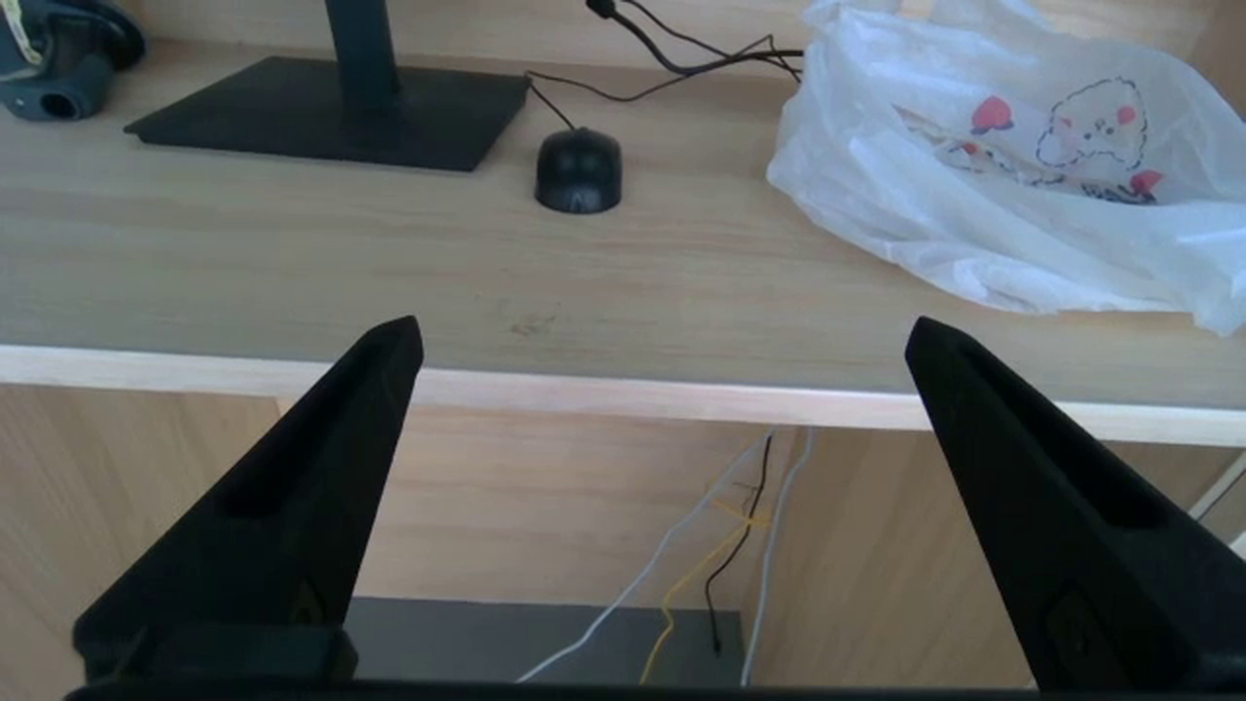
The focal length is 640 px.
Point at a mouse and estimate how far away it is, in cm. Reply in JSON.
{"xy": [581, 154], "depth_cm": 34.6}
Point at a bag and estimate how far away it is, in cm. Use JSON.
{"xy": [1036, 211], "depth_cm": 26.1}
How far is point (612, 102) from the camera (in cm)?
48.7
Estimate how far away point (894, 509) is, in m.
0.583
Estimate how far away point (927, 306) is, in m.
0.290
